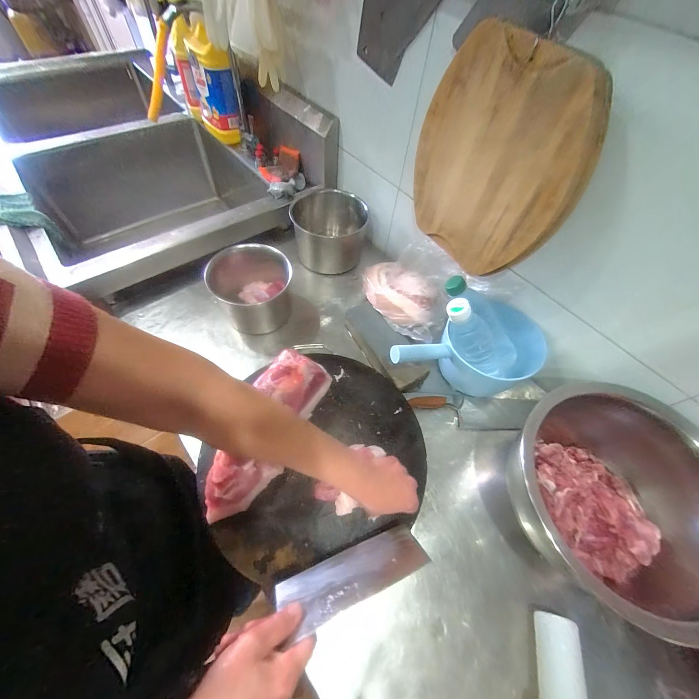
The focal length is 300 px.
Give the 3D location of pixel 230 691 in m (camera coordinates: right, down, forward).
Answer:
(-0.099, 0.285, 0.254)

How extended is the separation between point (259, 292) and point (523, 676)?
29.82 inches

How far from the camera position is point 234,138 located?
86.8 centimetres

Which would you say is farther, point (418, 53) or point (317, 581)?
point (418, 53)

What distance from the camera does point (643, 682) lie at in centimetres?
40.3

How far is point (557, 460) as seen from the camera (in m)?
0.477

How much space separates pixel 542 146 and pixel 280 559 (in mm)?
598

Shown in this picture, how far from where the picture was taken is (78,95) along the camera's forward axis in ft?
3.490

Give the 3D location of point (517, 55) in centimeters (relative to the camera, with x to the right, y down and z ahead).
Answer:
(17.7, -31.0, 32.1)

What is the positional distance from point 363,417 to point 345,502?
136 mm

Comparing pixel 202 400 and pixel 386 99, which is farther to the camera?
pixel 386 99

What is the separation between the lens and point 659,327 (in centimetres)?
42.5

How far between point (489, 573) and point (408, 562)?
199 millimetres

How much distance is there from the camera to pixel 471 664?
40.3cm

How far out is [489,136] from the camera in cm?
39.1

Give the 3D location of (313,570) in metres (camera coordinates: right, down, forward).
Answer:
(-0.045, 0.273, 0.377)

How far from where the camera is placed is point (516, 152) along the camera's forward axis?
14.59 inches

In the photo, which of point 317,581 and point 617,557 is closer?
point 317,581

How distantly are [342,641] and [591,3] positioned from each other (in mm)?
762

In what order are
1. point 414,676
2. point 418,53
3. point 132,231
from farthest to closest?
point 132,231, point 418,53, point 414,676

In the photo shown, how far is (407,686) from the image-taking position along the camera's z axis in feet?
1.261

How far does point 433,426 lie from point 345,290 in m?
0.359

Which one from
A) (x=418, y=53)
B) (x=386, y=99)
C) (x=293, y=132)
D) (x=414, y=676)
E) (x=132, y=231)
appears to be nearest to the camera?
(x=414, y=676)
